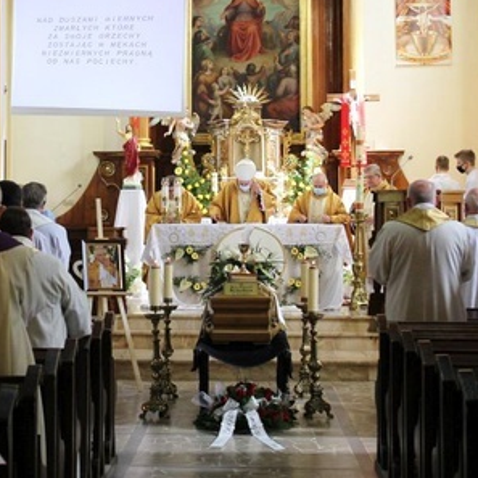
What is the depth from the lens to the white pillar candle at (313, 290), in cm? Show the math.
Edges: (313, 259), (313, 313)
Actual size parallel to the image plane ≈ 37.3 cm
Size in the image = 313 − 259 = 54 px
Focal length ≈ 1430 px
Depth = focal length × actual size / size in the image = 1430 × 37.3 / 54 = 987.8 cm
